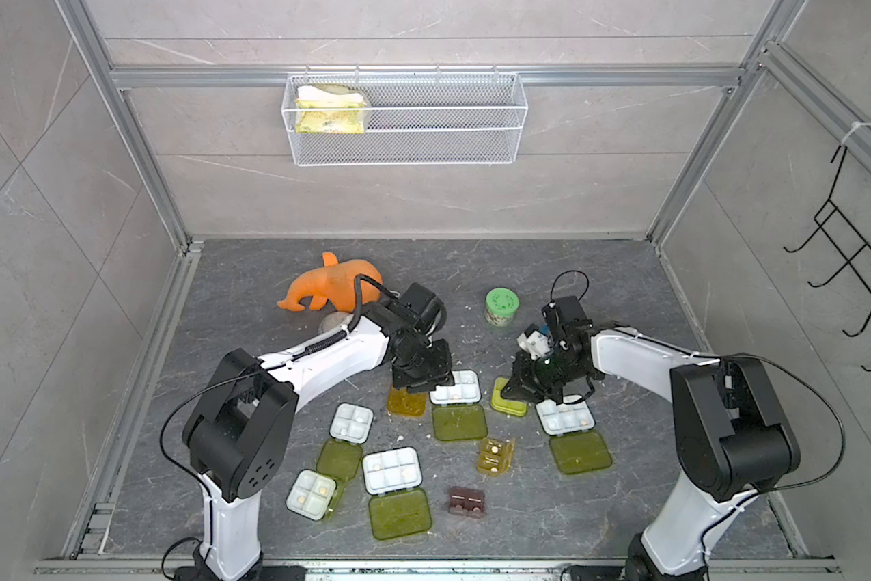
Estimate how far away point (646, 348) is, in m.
0.618
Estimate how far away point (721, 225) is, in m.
1.043
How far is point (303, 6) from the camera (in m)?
0.851
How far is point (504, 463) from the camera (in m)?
0.876
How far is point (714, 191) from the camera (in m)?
1.080
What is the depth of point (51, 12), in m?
0.821
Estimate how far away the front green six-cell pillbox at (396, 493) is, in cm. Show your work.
Physical size ≈ 9.0 cm
Edges: (370, 499), (422, 487)
Size in the image = √((422 − 370)² + (499 − 487)²) = 53 px
Focal length ≈ 500 px
Depth = focal length × physical size / size in the image = 500 × 9.0 / 53 = 84.9 cm
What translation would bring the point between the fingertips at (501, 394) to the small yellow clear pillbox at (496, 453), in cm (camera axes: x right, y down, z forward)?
-2.0, 9.3, -5.4
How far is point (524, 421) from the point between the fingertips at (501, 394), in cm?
6.6
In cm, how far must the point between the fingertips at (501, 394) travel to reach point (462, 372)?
8.6
